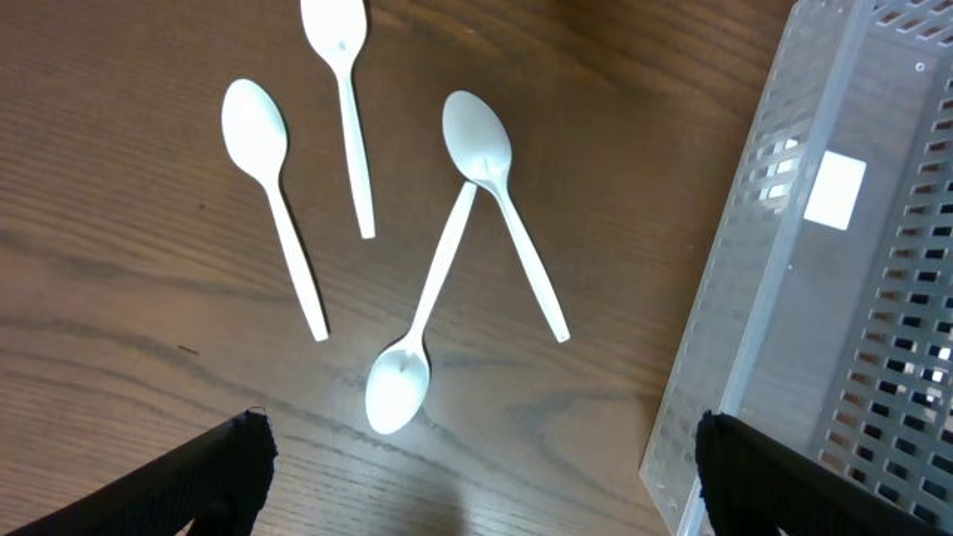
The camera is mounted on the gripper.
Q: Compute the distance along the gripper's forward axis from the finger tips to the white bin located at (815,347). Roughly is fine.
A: 19 cm
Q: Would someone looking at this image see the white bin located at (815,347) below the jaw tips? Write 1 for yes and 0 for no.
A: 0
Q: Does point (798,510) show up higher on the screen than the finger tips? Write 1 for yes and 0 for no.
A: 0
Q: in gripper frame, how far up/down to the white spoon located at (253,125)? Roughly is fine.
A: up by 2 cm
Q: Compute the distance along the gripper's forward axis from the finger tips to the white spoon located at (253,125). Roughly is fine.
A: 23 cm
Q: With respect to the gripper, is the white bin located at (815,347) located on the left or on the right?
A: right
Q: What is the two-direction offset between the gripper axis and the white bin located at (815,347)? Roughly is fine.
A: right by 22 cm; down by 11 cm
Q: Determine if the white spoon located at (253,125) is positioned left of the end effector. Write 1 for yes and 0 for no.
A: 1
